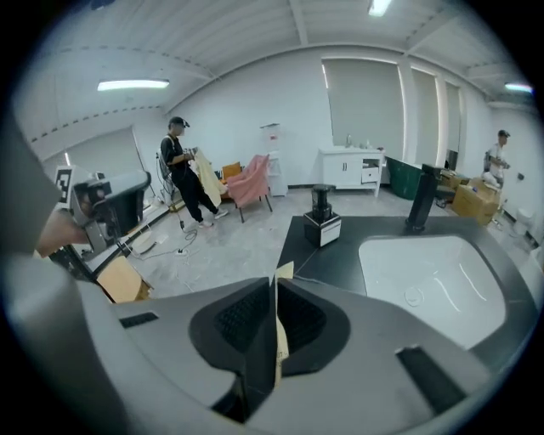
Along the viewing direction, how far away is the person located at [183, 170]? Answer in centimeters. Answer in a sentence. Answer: Along the camera's viewing axis, the person located at [183, 170] is 153.9 centimeters out.
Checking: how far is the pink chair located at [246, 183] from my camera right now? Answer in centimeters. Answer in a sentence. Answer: Relative to the camera, the pink chair located at [246, 183] sits at a depth of 182.0 centimeters.
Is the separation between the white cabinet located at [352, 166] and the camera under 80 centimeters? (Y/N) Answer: N
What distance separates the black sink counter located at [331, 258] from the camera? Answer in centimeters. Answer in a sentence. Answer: In this image, the depth of the black sink counter located at [331, 258] is roughly 26.6 centimeters.
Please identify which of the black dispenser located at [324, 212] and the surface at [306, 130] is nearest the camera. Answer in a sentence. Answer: The black dispenser located at [324, 212] and the surface at [306, 130] differ in depth, and the closer of them is the black dispenser located at [324, 212].
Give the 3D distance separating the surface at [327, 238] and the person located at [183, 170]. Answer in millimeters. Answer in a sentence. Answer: The real-world distance between the surface at [327, 238] and the person located at [183, 170] is approximately 1973 millimeters.
